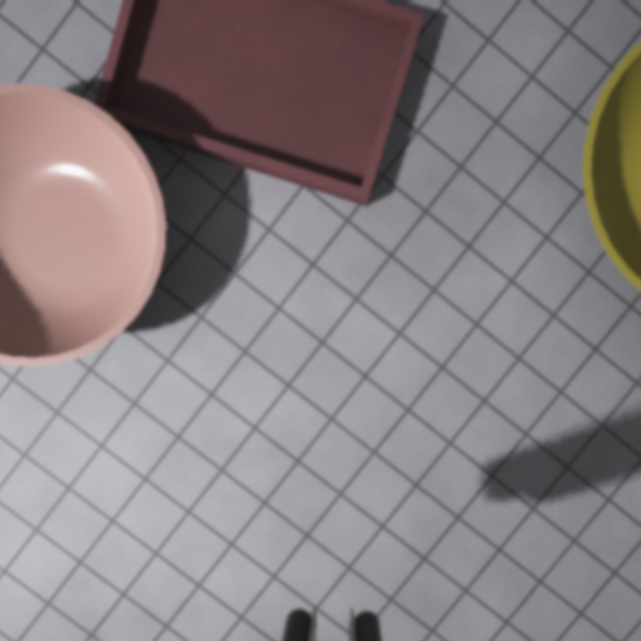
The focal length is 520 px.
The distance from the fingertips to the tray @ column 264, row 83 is 8 inches.
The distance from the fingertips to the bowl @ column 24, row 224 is 7 inches.
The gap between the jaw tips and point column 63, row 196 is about 7 inches.
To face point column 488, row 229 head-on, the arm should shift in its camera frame up.
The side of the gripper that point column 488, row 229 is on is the right.
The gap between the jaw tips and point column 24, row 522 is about 6 inches.
